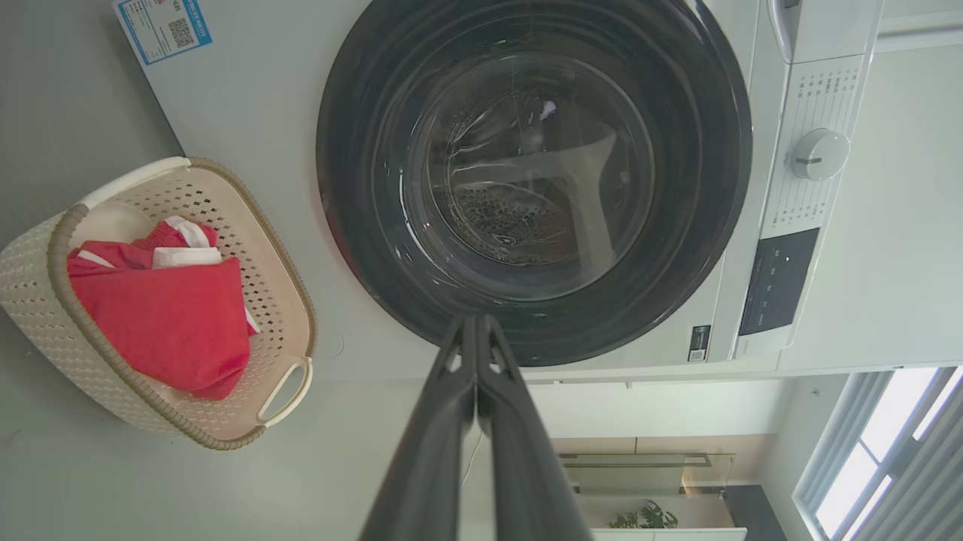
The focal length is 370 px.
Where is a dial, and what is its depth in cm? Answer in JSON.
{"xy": [821, 152], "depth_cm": 30.0}
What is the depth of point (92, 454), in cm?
35.9
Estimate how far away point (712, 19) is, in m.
0.262
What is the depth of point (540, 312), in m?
0.412
